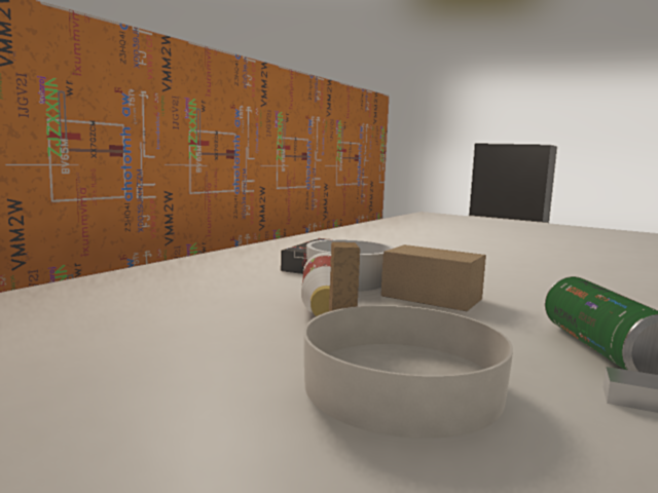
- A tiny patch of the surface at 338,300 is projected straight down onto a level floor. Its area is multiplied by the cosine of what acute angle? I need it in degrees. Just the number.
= 90
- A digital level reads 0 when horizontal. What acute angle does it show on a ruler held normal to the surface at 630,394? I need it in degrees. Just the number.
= 0
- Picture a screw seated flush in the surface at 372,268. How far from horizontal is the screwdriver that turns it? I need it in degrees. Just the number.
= 8
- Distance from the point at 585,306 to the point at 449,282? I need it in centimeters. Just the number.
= 15
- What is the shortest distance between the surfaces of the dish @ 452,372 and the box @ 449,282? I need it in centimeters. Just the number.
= 15
